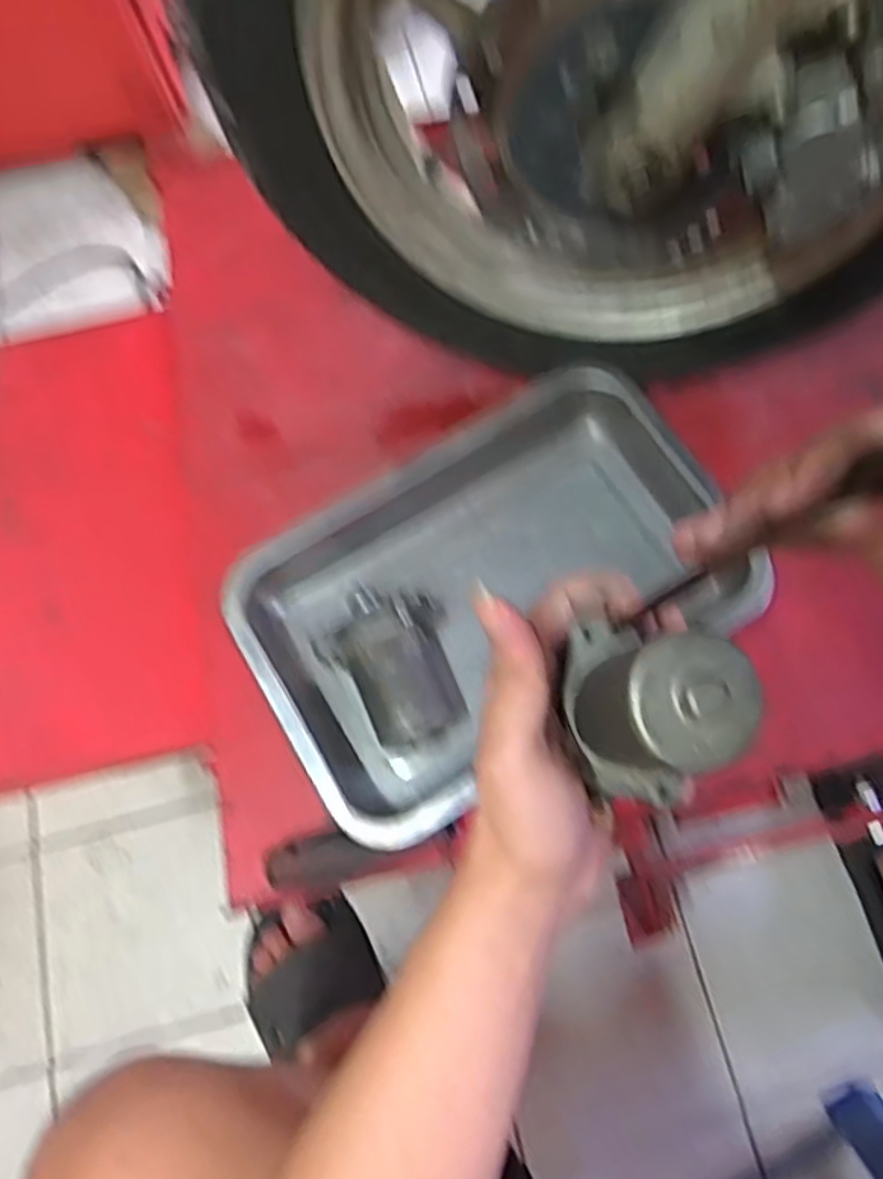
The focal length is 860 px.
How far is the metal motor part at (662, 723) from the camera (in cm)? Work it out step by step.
Endpoints: (563, 712), (764, 712)
Physical size ≈ 7.5 cm
Size in the image = 764 − 563 = 201 px
Depth = focal length × physical size / size in the image = 860 × 7.5 / 201 = 32.1 cm
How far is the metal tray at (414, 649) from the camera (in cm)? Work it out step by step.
Endpoints: (284, 737), (696, 461)
Physical size ≈ 32.5 cm
Size in the image = √((696 − 284)² + (737 − 461)²) = 496 px
Depth = focal length × physical size / size in the image = 860 × 32.5 / 496 = 56.4 cm
